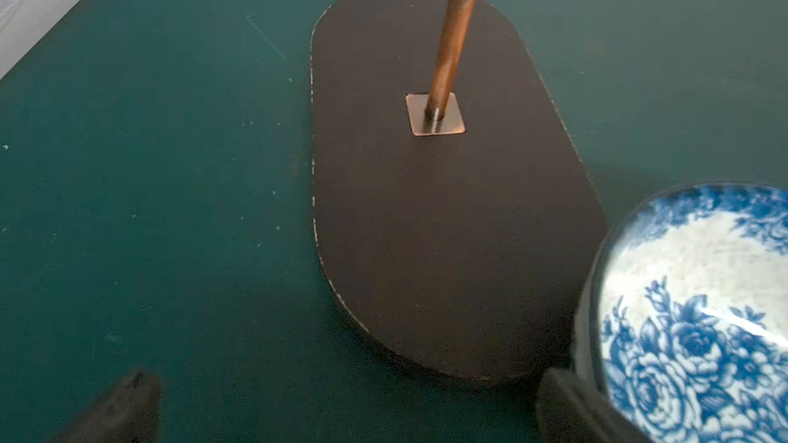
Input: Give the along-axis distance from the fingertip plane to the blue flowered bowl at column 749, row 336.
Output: Still 0.034 metres.
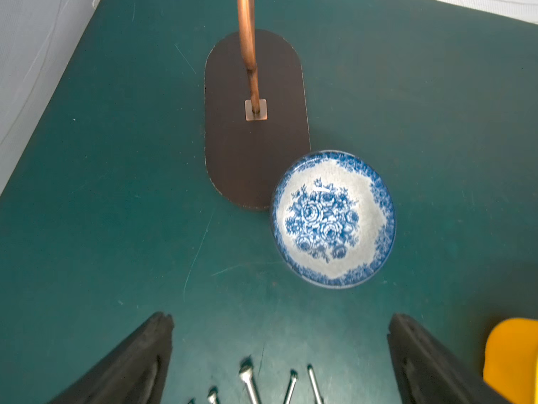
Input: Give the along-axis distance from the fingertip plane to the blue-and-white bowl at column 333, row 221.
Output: Still 0.158 metres.
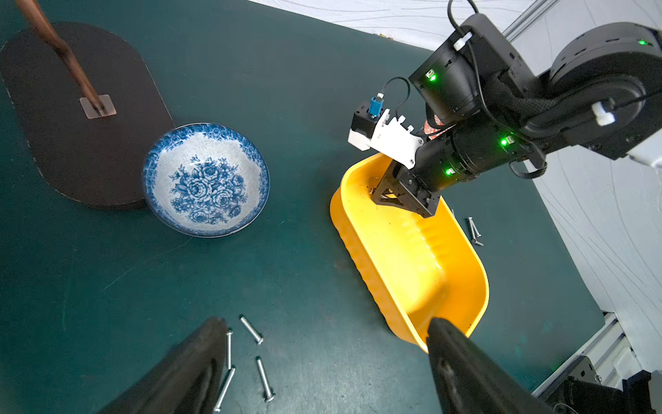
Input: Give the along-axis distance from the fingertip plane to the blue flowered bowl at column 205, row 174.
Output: Still 0.193 metres.
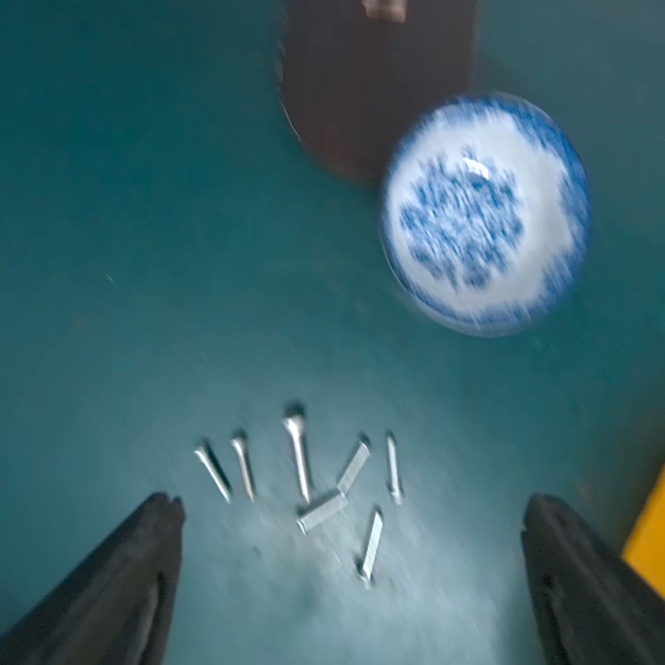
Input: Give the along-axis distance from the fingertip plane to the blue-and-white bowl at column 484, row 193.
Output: Still 0.206 metres.
